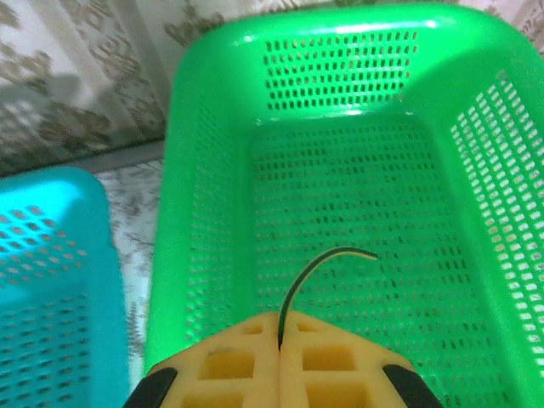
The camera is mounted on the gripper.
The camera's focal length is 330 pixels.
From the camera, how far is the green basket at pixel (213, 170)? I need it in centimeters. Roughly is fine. Roughly 25 cm from the viewpoint.
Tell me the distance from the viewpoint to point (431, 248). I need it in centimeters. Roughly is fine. Estimated at 27 cm.
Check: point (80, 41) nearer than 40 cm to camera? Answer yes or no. Yes
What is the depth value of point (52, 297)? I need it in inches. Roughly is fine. Its depth is about 11 in.
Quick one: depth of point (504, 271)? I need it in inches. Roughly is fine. About 10 in.
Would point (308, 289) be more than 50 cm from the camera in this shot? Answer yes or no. No
